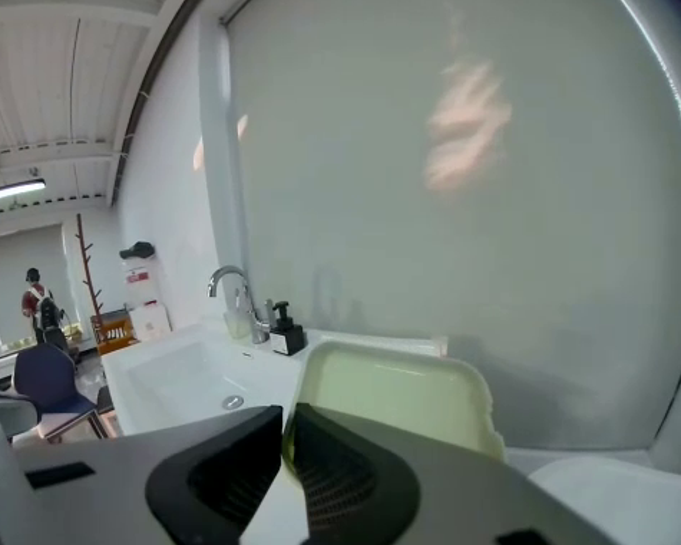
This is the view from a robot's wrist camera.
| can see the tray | yes |
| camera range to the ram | no ram in this image |
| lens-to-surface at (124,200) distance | 206.3 cm |
